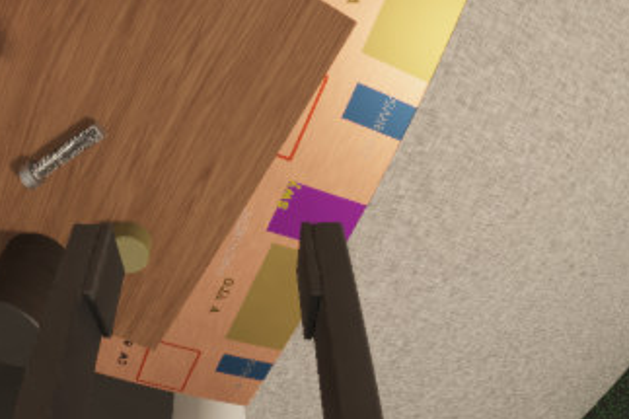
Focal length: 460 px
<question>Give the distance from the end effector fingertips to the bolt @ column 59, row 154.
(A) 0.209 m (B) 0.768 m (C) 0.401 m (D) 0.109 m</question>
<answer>(A)</answer>
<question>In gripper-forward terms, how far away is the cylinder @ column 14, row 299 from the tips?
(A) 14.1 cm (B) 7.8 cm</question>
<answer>(B)</answer>
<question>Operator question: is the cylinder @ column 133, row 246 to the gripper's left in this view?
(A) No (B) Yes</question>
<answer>(B)</answer>
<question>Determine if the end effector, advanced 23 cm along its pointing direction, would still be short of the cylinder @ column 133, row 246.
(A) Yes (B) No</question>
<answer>(B)</answer>
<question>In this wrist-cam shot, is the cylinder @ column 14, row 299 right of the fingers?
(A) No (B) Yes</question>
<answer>(A)</answer>
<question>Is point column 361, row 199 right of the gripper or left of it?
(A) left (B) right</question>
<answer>(B)</answer>
